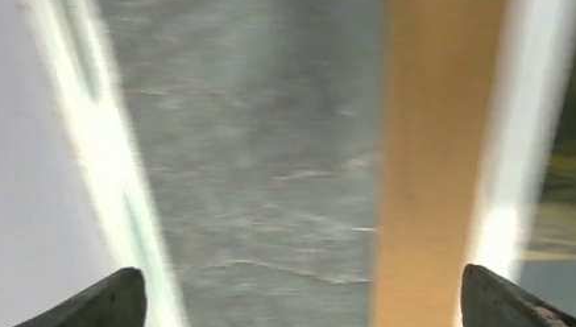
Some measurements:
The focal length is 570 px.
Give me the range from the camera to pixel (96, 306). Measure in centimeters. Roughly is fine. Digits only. 11
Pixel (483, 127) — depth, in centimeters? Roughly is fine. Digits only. 15
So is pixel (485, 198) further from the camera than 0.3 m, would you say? No
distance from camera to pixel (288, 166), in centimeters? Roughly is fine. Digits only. 19
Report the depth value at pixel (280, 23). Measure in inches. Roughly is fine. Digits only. 7
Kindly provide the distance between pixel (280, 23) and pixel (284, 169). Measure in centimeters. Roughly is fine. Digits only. 5
